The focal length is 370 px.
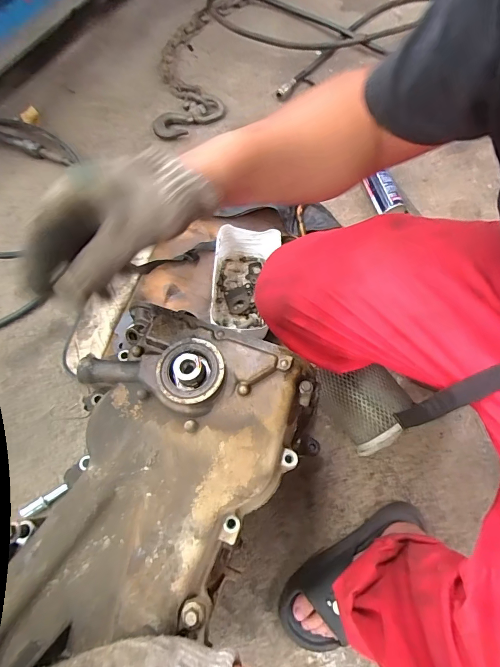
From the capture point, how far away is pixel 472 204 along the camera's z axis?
0.90 metres

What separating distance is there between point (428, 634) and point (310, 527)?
0.32 metres

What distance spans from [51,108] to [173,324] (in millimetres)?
988

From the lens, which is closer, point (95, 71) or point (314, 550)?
point (314, 550)

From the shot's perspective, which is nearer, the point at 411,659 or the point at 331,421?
the point at 411,659

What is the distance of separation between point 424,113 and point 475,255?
0.18 metres

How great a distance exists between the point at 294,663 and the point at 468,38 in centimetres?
76.6

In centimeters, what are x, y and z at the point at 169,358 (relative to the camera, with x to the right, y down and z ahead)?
(-7.1, 2.2, 32.6)

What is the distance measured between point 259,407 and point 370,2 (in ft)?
4.70

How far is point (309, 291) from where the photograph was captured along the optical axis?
0.43m

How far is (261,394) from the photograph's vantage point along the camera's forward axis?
323 mm

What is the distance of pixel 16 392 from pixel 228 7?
3.962ft

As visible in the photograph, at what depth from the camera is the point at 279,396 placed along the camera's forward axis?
1.054 feet

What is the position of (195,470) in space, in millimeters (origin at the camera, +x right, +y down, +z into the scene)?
(-44, 111, 300)

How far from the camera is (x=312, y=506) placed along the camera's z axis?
0.66m

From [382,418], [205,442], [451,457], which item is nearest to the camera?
[205,442]

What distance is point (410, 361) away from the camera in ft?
1.35

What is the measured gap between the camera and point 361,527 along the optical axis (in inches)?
25.04

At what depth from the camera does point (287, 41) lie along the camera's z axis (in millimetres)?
1055

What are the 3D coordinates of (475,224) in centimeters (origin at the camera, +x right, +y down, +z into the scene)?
(27.6, -13.4, 45.4)

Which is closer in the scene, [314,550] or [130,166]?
[130,166]

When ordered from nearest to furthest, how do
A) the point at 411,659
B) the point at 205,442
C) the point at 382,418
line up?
the point at 205,442 < the point at 411,659 < the point at 382,418

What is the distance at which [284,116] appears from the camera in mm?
336
